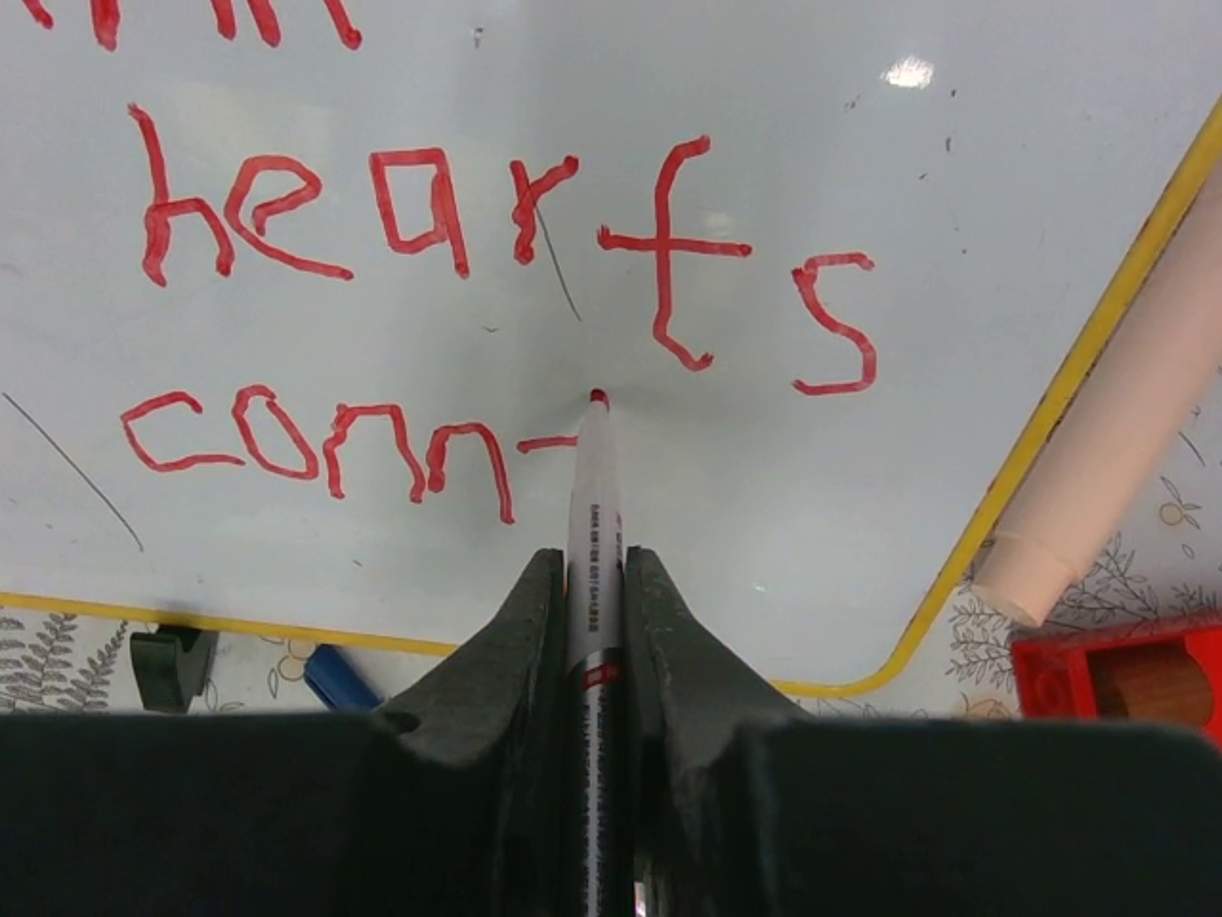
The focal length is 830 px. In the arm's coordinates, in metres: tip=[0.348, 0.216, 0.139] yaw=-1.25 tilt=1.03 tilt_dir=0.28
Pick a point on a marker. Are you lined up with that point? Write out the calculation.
Marker: at (600, 812)
Where the gripper would land if it went straight down: (595, 569)
Offset right in the picture ≈ -0.003 m
Offset up in the picture ≈ -0.028 m
Picture right, in the arm's axes = (cos(yaw), sin(yaw)) = (cos(-1.25), sin(-1.25)) = (0.315, -0.949)
Picture up, in the arm's axes = (-sin(yaw), cos(yaw)) = (0.949, 0.315)
Move = offset right × picture right + offset up × picture up = -0.003 × (0.315, -0.949) + (-0.028) × (0.949, 0.315) = (-0.028, -0.006) m
Goal = tip + move = (0.348, 0.216) + (-0.028, -0.006) = (0.320, 0.210) m
Distance to move = √((-0.028)² + (-0.006)²) = 0.029 m
Lined up (within 0.02 m)? 0.029 ≥ 0.02, so no
